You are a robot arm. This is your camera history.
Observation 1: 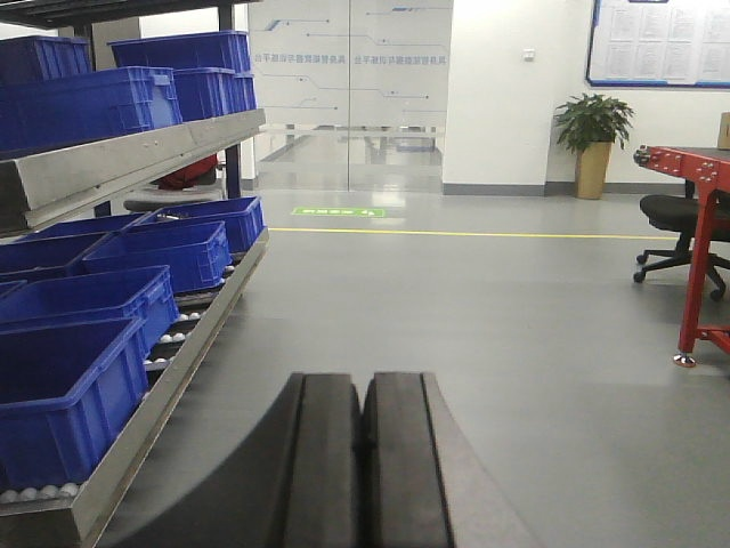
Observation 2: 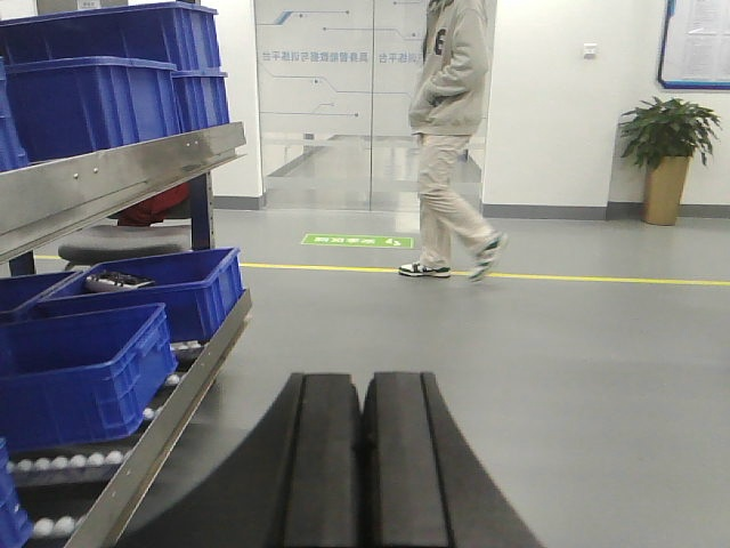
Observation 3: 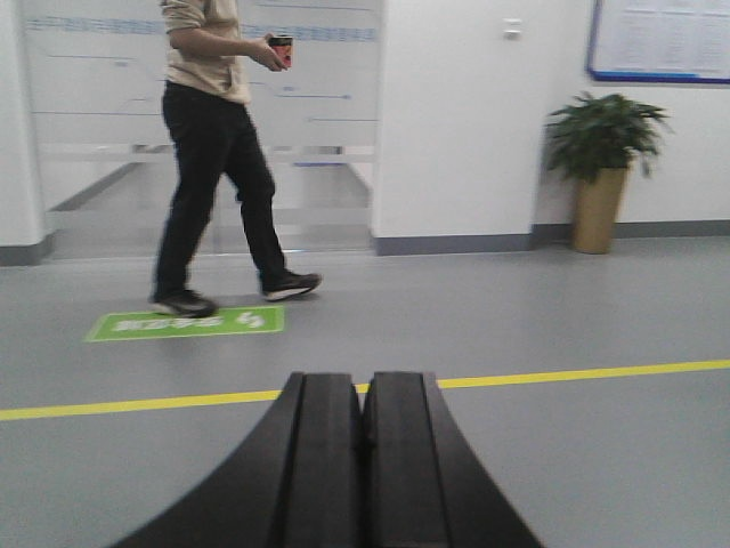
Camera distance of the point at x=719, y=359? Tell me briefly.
2.02 m, roughly.
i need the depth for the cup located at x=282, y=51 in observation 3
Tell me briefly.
The cup located at x=282, y=51 in observation 3 sits about 2.09 m away.
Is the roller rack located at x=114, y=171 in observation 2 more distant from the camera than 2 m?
No.
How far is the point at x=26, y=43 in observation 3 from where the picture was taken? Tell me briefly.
It's about 2.67 m away.
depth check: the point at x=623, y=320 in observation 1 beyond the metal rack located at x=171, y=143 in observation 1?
Yes.
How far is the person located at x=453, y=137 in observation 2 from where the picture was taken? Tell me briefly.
Around 2.67 m.
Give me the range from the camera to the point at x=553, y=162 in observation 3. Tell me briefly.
About 3.22 m.
